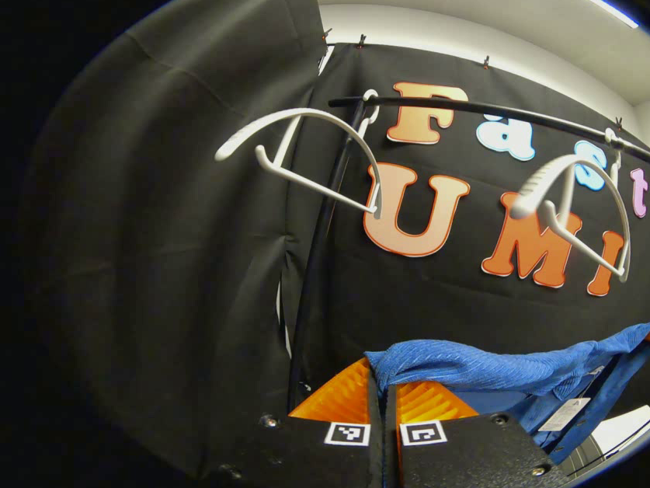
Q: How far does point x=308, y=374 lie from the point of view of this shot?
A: 96.7 cm
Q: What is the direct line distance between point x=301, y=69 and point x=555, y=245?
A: 112.8 cm
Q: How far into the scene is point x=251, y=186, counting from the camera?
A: 68.4 cm
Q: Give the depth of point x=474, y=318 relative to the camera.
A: 69.2 cm
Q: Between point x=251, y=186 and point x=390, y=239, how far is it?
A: 47.6 cm
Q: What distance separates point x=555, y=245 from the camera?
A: 53.6 cm
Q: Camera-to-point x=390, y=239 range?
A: 79.0 cm
